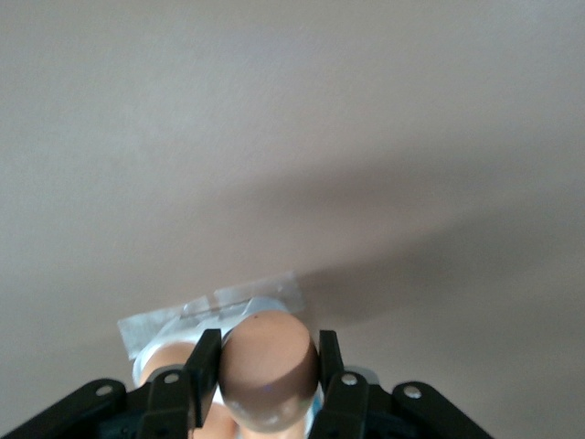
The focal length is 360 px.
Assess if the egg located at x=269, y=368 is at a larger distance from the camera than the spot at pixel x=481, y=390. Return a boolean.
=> false
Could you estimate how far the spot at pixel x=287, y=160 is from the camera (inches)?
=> 8.7 in
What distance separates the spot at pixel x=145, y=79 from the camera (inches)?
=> 8.4 in
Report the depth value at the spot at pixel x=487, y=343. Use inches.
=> 9.6 in
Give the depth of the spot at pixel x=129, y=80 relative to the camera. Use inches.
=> 8.4 in
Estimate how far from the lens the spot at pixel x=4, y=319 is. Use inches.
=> 9.6 in
